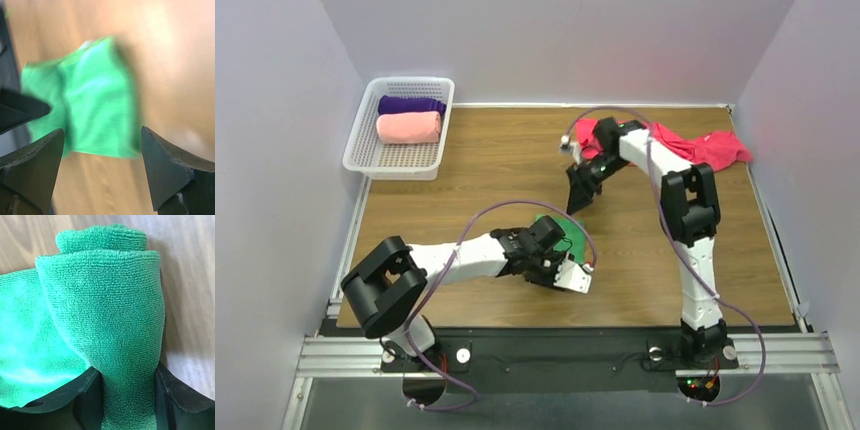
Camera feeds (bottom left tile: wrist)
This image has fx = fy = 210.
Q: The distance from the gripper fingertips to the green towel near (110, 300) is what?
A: 56 mm
